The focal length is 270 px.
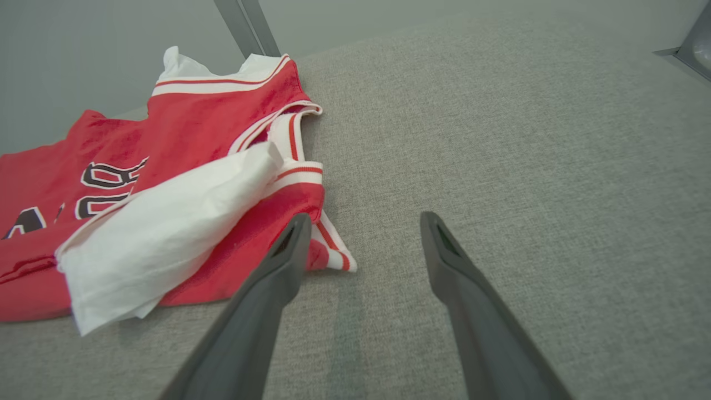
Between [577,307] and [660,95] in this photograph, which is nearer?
[577,307]

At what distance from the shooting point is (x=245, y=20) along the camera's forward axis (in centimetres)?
53.0

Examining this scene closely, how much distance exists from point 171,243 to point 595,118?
25.1 centimetres

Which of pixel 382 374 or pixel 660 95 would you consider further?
pixel 660 95

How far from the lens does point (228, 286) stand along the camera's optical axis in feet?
0.449

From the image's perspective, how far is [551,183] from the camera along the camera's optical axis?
14.7 centimetres

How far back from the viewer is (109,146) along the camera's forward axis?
228mm

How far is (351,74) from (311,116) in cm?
6.7

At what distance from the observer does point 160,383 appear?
4.88 inches

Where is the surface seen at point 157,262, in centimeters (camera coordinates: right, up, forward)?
(-9.0, -3.0, 12.4)

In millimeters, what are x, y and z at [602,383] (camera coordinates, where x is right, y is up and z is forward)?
(91, -68, 95)

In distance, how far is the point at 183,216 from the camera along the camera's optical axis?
0.124 m

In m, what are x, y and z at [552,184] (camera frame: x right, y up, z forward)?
(0.107, 0.007, 0.147)

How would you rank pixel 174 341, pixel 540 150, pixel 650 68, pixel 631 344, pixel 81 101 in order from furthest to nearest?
pixel 81 101 → pixel 650 68 → pixel 540 150 → pixel 174 341 → pixel 631 344

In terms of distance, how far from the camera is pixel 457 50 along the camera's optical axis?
0.249 meters

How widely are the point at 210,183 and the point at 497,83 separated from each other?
0.691 feet

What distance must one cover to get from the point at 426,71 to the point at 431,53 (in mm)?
33

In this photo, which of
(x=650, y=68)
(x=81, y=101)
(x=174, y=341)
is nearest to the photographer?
(x=174, y=341)

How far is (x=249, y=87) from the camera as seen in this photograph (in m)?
0.256

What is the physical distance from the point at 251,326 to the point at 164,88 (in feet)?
0.925

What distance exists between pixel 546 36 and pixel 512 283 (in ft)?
0.790

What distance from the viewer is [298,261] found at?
8.8 centimetres

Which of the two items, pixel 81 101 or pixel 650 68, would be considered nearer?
pixel 650 68
